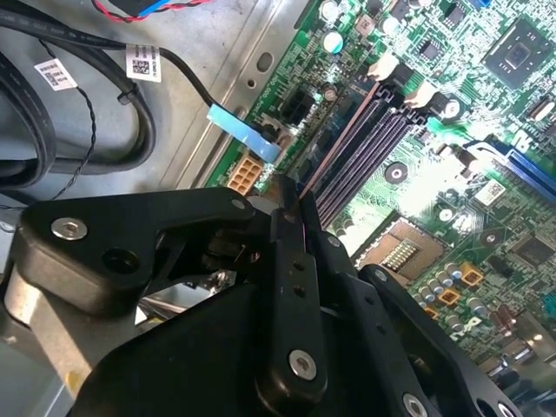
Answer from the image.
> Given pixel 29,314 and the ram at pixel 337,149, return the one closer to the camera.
Pixel 29,314
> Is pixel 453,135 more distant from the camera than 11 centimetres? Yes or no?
Yes
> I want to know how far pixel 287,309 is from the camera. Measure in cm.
Around 7.4 centimetres
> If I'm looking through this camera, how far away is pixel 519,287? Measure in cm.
Around 21.7 centimetres
